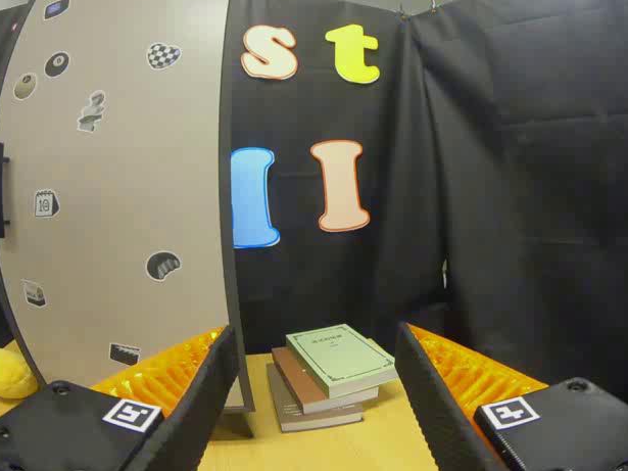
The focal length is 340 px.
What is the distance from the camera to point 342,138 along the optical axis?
1099mm

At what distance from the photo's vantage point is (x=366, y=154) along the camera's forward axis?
1089mm

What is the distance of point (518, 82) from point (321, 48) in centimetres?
73.5

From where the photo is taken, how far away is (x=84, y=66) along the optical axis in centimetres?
32.9

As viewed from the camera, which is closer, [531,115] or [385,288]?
[531,115]

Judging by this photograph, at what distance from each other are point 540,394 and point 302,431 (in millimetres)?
647

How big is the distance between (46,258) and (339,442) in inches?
24.69

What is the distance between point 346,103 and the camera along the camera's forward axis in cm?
110.1

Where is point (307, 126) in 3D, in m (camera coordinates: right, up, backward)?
(-0.021, 0.420, -1.054)

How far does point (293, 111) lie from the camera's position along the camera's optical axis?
3.382 ft

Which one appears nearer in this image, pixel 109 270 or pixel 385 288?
pixel 109 270

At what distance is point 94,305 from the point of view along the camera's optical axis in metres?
0.381

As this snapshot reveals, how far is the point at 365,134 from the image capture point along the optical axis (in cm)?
108.9

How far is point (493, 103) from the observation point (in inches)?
29.38

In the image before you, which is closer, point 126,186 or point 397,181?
point 126,186

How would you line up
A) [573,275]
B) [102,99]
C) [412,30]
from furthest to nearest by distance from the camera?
[412,30], [573,275], [102,99]

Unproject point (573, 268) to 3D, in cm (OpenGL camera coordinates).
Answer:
(63.1, -11.7, -61.4)

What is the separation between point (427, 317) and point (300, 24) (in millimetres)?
1260

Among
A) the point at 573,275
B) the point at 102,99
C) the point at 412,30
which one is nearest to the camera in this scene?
the point at 102,99

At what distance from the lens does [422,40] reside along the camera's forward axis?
90.3cm

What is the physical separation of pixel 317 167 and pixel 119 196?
784 mm

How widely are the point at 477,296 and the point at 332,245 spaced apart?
1.720 ft

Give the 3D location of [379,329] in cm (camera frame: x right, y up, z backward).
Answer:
(22.3, -37.4, -108.0)
